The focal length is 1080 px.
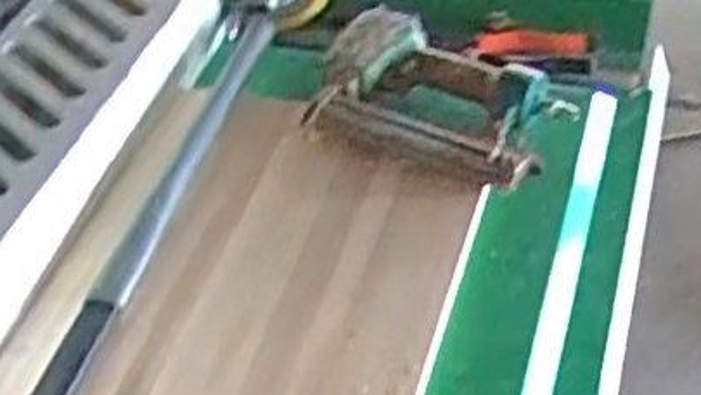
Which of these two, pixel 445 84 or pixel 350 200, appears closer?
pixel 350 200

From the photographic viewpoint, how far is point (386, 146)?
958 mm

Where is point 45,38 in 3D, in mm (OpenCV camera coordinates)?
(-261, -136, 964)

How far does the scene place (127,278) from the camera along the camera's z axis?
2.731 ft

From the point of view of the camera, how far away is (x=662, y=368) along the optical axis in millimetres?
1676

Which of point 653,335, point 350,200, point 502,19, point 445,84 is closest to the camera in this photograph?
point 350,200

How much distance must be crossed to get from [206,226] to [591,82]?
406 mm

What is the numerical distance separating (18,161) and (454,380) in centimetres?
37.9

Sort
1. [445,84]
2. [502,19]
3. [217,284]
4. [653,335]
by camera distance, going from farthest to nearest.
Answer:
[653,335]
[502,19]
[445,84]
[217,284]

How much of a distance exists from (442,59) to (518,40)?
0.117m

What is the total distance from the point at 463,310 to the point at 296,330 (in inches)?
4.95

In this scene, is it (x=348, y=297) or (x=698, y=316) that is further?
(x=698, y=316)

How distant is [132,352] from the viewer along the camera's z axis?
0.782 metres

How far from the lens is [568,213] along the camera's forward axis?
91.3 centimetres

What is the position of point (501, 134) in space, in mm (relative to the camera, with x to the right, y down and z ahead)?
(132, -56, 942)

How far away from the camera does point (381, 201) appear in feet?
3.018

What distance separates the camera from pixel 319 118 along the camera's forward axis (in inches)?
37.76

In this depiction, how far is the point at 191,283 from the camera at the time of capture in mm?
832

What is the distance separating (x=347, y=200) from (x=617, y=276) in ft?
0.790

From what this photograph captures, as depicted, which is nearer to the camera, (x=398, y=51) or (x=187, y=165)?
(x=187, y=165)

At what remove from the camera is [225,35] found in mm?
1080

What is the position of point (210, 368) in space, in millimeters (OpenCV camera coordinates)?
(-101, 123, 780)

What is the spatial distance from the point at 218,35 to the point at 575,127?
360 millimetres
